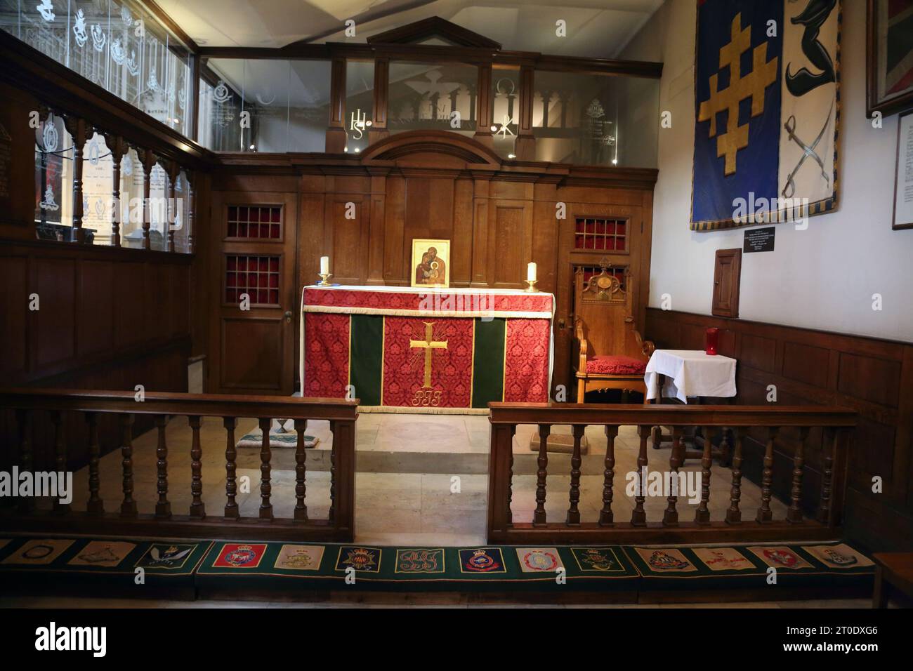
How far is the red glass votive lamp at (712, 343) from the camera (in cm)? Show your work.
Edge pixels: (713, 327), (711, 355)
Actual size ≈ 22.8 cm
Size in the image = sqrt((713 - 711)^2 + (355 - 327)^2) = 28 px
Focal length ≈ 600 px
Depth = focal length * actual size / size in the image = 600 * 22.8 / 28 = 488.6 cm
